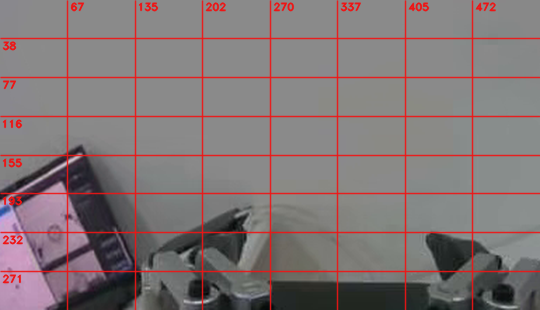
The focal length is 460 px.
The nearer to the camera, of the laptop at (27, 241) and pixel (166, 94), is pixel (166, 94).
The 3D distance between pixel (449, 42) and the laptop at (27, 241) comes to 30.9 inches.
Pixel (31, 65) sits 31.5 inches from the camera.
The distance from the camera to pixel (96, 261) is 32.7 inches.
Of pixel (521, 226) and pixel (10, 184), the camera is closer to pixel (521, 226).
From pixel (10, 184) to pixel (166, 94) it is 14.3 inches.
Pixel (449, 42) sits 23.9 inches from the camera.
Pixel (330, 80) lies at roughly 26.4 inches from the camera.
